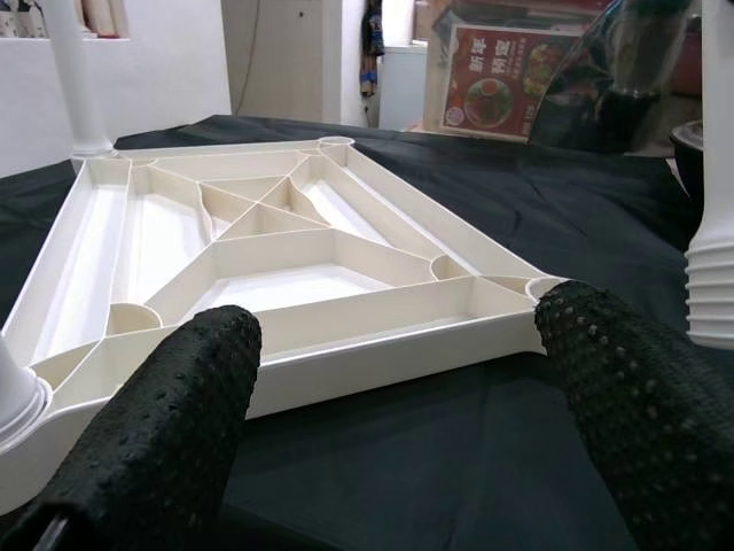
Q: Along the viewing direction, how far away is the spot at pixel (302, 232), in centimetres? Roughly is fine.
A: 35 cm
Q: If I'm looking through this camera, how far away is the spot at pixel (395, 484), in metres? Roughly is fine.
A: 0.21 m
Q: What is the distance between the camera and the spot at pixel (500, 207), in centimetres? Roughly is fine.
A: 55 cm
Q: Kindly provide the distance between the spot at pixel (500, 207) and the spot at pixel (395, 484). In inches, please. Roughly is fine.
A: 16 in
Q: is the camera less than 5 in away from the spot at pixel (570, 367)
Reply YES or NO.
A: YES
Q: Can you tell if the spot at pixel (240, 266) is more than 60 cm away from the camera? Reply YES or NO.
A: NO
